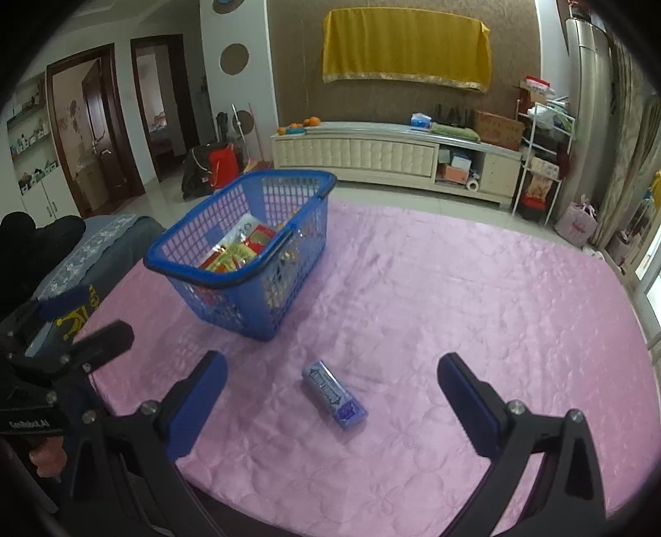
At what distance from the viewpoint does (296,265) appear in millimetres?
302

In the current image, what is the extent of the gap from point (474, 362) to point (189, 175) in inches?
81.96

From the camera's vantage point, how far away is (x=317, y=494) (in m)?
0.188

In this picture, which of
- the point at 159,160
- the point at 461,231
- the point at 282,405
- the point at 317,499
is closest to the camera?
the point at 317,499

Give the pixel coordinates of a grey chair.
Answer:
[103,243]

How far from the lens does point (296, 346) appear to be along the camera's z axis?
294mm

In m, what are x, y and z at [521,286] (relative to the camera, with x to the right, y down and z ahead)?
(0.344, 0.007, 0.364)

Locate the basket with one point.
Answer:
[248, 264]

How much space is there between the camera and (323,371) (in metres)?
0.245

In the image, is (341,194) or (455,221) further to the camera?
(341,194)

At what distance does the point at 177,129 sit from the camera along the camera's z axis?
2.603 meters

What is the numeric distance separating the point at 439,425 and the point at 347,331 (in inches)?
6.33

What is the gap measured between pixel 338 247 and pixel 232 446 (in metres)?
0.331

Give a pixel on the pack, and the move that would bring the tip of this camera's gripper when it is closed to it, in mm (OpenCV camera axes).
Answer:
(334, 393), offset (1, 72, 99)

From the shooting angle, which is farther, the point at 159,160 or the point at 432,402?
the point at 159,160

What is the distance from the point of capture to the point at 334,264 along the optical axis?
15.25 inches

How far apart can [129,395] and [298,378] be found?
24.8 cm

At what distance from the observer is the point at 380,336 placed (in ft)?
0.993

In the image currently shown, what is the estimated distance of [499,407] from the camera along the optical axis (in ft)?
0.206

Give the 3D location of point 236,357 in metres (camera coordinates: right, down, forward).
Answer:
(-0.117, 0.092, 0.285)
